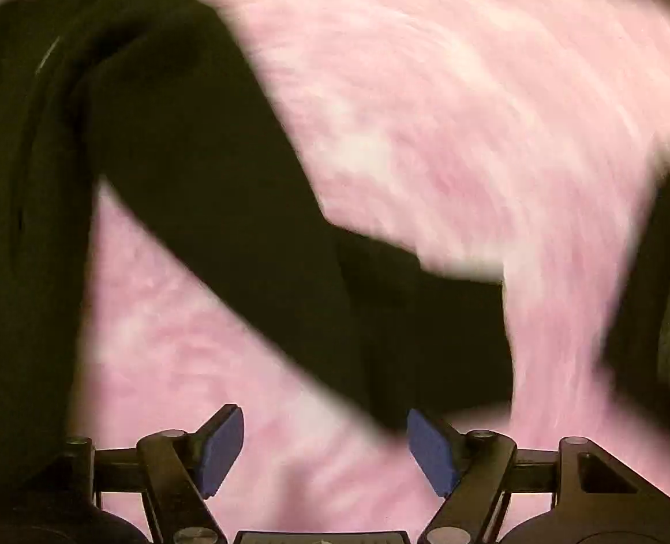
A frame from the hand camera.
The range from the camera to the surface at (637, 59) is 32.2 cm.
The distance from the surface at (619, 270) to the surface at (139, 347) is 29.8 cm.
In the comparison between the surface at (328, 360) and the surface at (481, 42), the closer to the camera is the surface at (328, 360).
The z-distance from the camera to the surface at (633, 261) is 24.1 cm.
